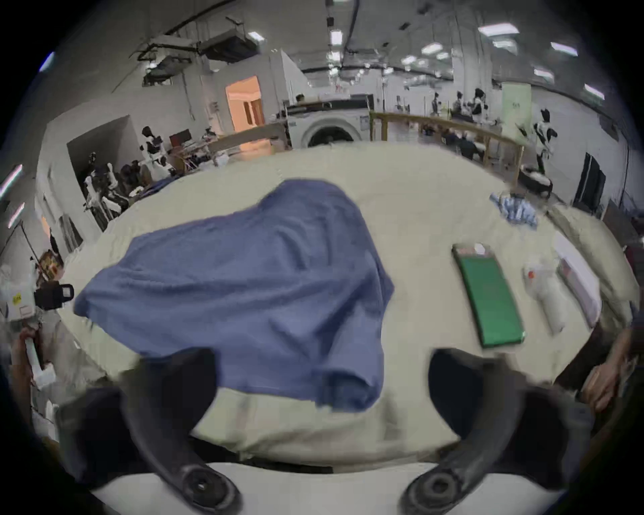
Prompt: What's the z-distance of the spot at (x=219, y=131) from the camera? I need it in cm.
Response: 465.5 centimeters.

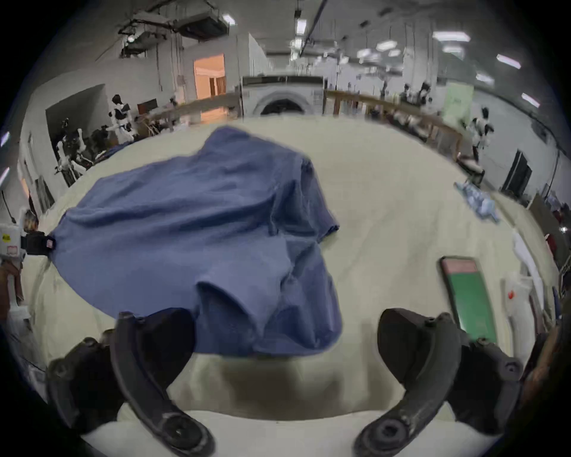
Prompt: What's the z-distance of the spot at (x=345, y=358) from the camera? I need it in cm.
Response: 8.4 centimeters.

